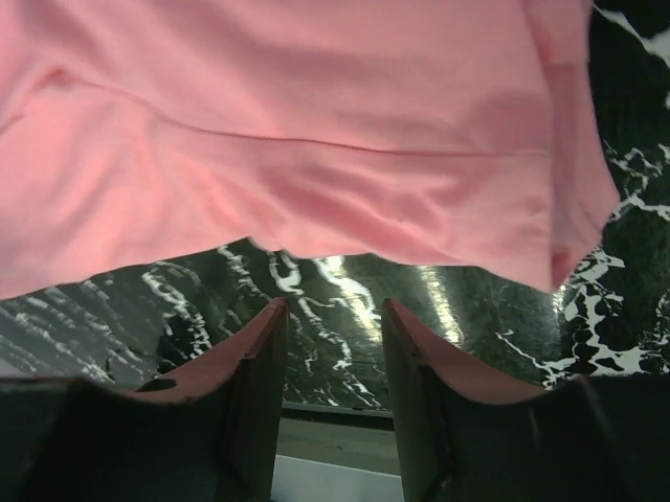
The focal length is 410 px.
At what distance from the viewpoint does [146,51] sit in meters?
0.17

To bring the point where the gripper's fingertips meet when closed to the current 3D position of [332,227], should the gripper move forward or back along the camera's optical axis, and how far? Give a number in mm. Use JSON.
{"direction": "forward", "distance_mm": 60}

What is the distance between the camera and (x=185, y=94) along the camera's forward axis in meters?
0.19

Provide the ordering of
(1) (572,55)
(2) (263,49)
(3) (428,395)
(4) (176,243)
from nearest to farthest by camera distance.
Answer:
(3) (428,395) < (1) (572,55) < (2) (263,49) < (4) (176,243)

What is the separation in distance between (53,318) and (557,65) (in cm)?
54.6

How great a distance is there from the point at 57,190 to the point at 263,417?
257 millimetres

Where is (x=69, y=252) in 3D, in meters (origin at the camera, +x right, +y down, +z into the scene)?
(-0.215, -0.002, 0.324)

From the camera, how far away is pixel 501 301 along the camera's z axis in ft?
0.78

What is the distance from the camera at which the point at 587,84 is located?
5.62 inches

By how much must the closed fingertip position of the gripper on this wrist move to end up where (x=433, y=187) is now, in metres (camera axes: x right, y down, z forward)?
(0.043, -0.049, 0.029)

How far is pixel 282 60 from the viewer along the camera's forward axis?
6.47 inches

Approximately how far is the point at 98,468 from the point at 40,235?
1.166ft

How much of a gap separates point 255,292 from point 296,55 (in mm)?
186

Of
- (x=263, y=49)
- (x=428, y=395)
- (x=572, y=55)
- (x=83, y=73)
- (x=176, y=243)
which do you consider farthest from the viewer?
(x=176, y=243)

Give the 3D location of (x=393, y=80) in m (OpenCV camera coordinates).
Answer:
(0.020, -0.066, 0.153)

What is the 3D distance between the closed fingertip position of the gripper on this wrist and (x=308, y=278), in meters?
0.13

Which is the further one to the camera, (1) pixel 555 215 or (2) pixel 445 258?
(2) pixel 445 258

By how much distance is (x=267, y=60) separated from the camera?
6.55 inches

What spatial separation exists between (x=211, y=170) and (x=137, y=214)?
83 mm

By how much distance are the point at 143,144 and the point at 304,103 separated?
0.10 metres

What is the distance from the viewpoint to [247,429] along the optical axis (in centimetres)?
8.2

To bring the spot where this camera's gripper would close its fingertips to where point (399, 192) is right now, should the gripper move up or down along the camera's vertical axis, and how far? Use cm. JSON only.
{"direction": "up", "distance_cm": 4.8}

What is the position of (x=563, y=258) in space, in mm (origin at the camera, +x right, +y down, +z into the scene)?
(100, 2, 182)

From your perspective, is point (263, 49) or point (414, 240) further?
point (414, 240)

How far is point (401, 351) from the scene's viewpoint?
0.10 meters

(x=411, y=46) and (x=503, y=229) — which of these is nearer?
(x=411, y=46)

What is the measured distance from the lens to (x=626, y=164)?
0.530 feet
